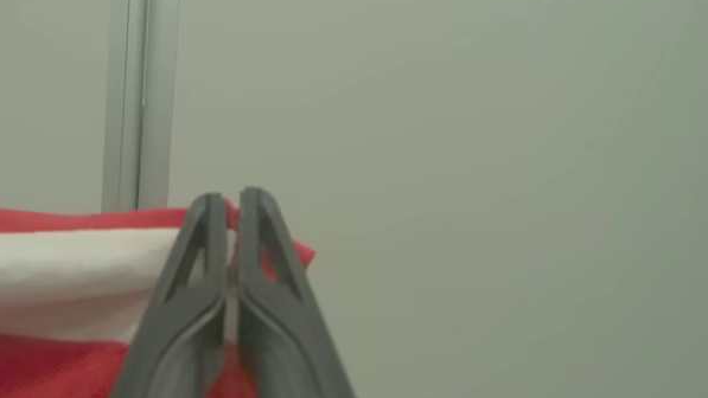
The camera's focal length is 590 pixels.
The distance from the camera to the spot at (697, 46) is 61.9 cm.
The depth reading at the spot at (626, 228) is 62.2 cm.
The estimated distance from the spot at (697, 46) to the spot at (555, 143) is 16.1 cm.
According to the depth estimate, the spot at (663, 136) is 62.1 cm from the camera.
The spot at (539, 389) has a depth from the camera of 62.1 cm.
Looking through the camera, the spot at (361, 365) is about 60.2 cm away.
